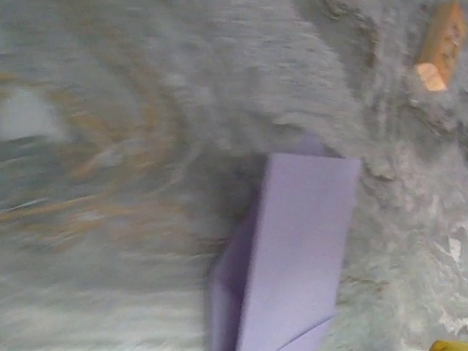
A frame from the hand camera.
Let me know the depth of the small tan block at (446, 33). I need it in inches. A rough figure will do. 12 in
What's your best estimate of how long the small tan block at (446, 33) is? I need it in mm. 68 mm
